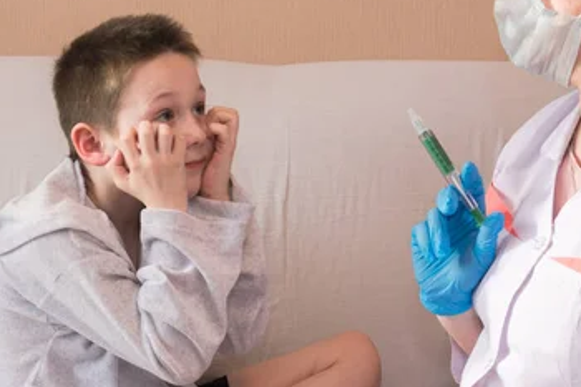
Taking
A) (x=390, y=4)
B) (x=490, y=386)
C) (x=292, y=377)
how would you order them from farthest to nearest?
(x=390, y=4), (x=292, y=377), (x=490, y=386)

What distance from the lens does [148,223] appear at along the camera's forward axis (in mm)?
1534

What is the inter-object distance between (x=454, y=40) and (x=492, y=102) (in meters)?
0.38

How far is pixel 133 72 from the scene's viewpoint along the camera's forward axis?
62.2 inches

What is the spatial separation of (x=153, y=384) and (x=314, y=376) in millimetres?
263

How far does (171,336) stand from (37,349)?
0.21m

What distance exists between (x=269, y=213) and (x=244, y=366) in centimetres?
25

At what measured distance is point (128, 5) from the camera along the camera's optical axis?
2213 mm

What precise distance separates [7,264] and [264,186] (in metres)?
0.46

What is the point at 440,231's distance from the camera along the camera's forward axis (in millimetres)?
1551

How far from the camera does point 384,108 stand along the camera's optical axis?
1.90 meters

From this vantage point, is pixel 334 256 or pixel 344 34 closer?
pixel 334 256

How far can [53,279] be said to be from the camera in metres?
1.52

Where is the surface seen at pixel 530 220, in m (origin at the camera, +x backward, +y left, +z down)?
(-1.49, -0.31, 0.03)

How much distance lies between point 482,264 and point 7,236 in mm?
644

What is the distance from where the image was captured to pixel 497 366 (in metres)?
1.45

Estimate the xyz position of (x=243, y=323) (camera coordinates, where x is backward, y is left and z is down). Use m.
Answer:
(-1.66, 0.07, 0.19)

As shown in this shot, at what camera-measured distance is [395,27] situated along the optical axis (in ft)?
7.35

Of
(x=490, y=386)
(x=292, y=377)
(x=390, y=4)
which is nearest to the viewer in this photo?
(x=490, y=386)

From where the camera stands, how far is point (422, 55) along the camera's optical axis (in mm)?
2259

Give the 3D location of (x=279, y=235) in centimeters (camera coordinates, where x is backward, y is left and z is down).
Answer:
(-185, 2, 7)

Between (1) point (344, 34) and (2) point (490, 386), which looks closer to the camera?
(2) point (490, 386)

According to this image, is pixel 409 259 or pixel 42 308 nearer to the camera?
pixel 42 308
